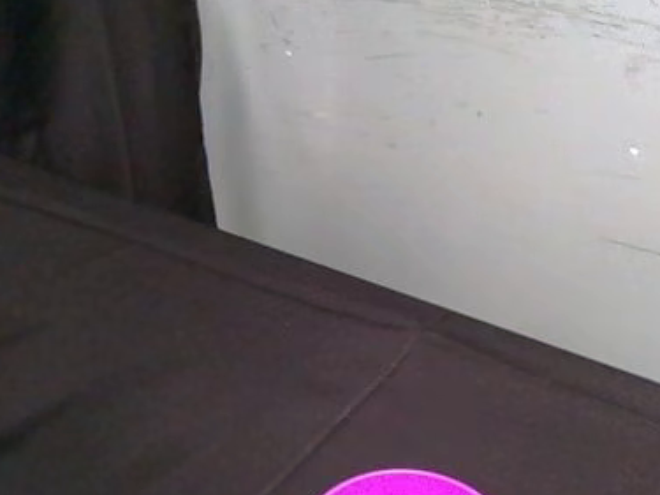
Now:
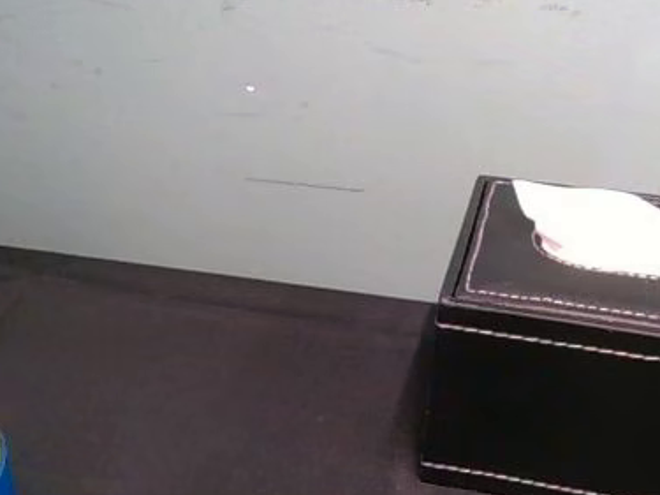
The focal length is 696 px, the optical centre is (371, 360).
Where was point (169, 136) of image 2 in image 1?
[533, 184]
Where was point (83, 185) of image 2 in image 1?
[433, 216]
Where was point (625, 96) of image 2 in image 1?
out of view
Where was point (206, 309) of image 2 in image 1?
[594, 405]
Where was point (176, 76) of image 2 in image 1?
[558, 129]
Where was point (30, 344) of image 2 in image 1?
[425, 408]
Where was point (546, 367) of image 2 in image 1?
out of view
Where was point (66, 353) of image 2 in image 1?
[458, 426]
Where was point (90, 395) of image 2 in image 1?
[485, 481]
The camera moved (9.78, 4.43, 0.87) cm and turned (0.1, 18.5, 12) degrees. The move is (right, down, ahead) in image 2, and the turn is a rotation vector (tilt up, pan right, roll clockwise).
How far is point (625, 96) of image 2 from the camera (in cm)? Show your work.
Match in image 1: out of view, so can't triangulate
Depth by eye ≈ 56.8 cm
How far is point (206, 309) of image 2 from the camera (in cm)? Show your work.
Match in image 1: (594, 405)
Lens distortion: small
With the camera's turn undone = (594, 405) rotated by (-0.1, -18.5, -12) degrees = (368, 382)
Parallax in x = 368 - 206 = 162 px
Pixels from centre = 368 - 371 = -3 px
Depth = (focal length × move right - pixels from centre × move ahead) / parallax = (696 × 9.78 - (-3) × 0.87) / 162 = (6806.88 - (-2.61)) / 162 = 6809.49 / 162 = 42.0 cm
